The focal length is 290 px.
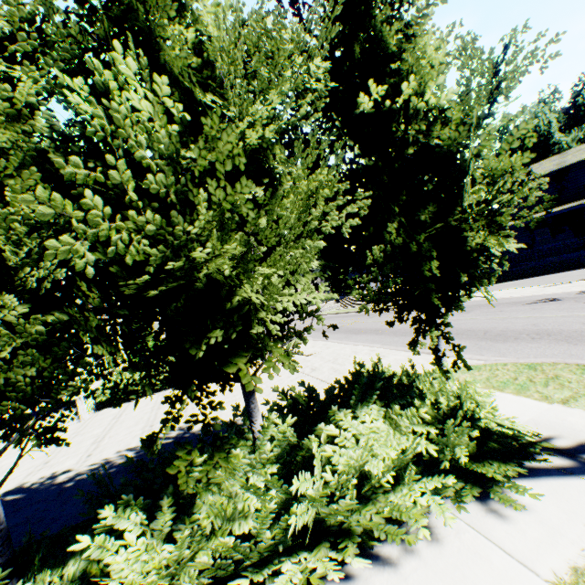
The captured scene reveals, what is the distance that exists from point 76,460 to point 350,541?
834cm

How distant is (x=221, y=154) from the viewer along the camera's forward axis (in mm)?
1975

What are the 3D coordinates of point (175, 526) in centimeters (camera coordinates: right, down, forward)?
(-109, 218, 272)

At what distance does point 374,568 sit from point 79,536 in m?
2.62

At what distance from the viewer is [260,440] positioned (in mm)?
3107

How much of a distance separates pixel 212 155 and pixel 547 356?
8218 mm

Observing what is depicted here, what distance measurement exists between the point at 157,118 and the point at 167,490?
3.27m

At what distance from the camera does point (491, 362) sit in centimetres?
703

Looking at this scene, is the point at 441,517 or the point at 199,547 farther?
the point at 441,517

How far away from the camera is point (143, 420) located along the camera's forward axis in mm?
10008

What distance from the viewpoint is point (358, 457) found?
331cm

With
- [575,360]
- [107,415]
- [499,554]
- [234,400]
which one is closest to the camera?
[499,554]

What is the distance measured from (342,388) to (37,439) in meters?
3.51

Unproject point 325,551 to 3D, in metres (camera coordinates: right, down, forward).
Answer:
(0.31, 2.43, 2.74)

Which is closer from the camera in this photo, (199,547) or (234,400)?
(199,547)

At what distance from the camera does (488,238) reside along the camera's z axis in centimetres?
354

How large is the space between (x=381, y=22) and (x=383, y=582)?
630 cm

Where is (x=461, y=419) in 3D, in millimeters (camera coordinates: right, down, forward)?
(2149, 1613, 3727)

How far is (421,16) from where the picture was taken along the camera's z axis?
3674 mm

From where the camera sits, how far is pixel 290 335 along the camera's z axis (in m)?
3.10

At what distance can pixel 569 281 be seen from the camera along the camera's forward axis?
52.2ft

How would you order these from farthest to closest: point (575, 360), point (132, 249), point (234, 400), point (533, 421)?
point (234, 400)
point (575, 360)
point (533, 421)
point (132, 249)
